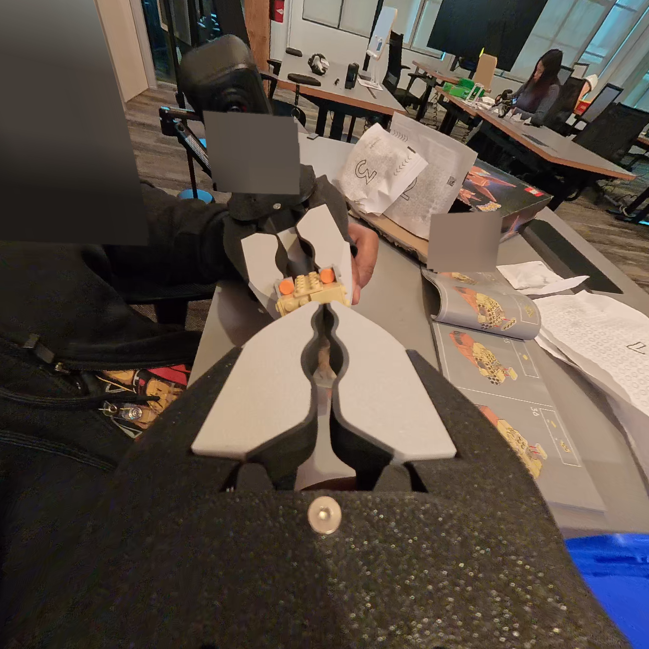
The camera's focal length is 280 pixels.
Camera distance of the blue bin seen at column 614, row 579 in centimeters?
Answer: 20.4 cm
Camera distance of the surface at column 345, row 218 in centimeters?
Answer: 19.2 cm
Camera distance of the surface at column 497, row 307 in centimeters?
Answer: 33.8 cm
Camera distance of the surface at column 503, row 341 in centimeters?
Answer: 34.8 cm
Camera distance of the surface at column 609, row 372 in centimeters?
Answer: 31.7 cm
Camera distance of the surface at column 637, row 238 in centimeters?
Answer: 329.3 cm
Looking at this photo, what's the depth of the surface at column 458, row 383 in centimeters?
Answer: 29.3 cm
